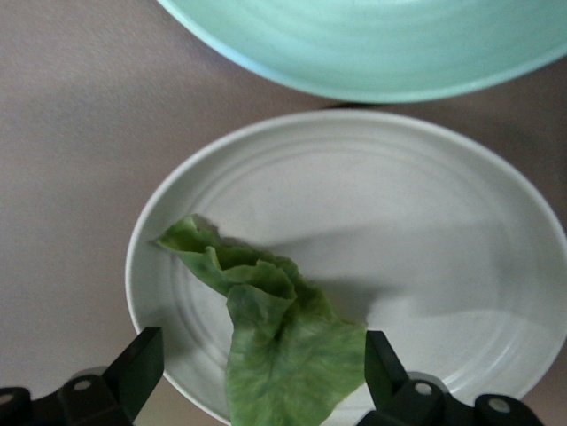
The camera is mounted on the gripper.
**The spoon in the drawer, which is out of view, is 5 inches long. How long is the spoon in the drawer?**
5 inches

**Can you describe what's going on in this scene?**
A green lettuce leaf lies partly on a white oval plate, between the two black fingers of a gripper. Part of a light teal dish shows at the top, and everything sits on a plain brownish-grey surface.

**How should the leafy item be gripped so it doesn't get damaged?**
Gently, with a light squeeze.

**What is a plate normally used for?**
A plate is normally used for holding or serving food.

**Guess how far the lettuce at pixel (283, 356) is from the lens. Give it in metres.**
about 0.179 m

